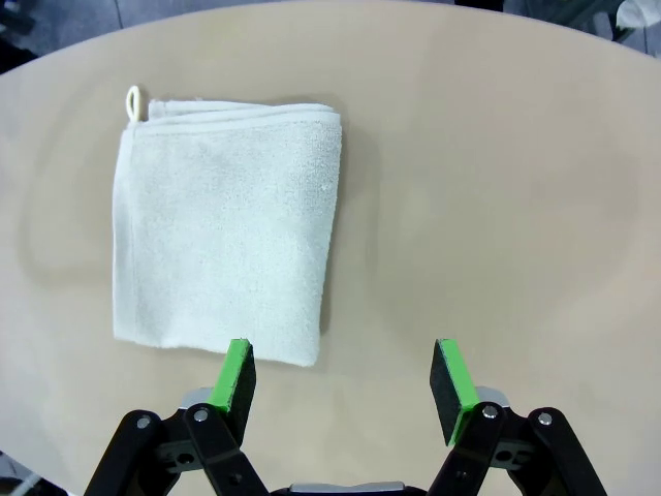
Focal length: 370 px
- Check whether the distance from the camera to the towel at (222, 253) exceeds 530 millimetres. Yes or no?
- No.
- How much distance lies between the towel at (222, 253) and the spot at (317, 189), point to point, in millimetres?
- About 90 millimetres.
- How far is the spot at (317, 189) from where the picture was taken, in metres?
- About 0.268 metres.
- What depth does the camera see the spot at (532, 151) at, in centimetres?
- About 24.5 centimetres.
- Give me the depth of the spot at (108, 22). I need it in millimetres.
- About 1128 millimetres.
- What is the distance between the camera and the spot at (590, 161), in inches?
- About 9.4 inches.
